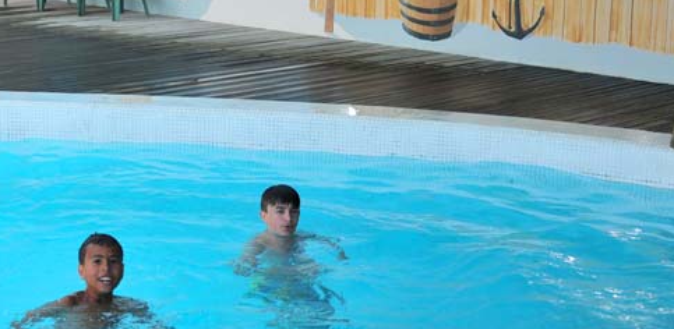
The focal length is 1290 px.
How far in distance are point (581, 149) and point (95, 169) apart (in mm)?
2619

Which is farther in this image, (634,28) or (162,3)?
(162,3)

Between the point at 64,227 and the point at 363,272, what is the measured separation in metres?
1.54

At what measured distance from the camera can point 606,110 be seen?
783 cm

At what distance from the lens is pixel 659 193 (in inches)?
262

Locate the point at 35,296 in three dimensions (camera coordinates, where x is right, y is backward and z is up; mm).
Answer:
(-1226, -5201, -536)

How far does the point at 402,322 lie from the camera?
4.95 meters

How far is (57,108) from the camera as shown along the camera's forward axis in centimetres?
744

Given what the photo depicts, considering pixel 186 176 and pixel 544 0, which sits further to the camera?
pixel 544 0

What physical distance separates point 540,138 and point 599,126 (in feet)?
1.44

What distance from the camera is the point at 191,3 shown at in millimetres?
12083

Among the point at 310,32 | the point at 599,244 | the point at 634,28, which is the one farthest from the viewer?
the point at 310,32

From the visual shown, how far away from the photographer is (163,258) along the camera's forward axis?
18.7 ft

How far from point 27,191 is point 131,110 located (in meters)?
1.00

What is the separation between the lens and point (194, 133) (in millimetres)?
7389

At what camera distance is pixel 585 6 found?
926 centimetres

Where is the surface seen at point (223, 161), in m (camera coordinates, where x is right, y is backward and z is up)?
(-0.63, -7.17, 0.02)

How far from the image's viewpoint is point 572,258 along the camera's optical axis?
5805mm

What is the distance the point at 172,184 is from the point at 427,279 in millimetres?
1855

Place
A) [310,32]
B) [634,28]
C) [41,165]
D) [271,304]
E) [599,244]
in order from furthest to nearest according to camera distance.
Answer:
[310,32], [634,28], [41,165], [599,244], [271,304]

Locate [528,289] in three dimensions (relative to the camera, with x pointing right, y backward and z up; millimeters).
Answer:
(788, -5373, -516)

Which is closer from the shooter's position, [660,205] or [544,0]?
[660,205]

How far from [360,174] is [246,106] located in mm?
934
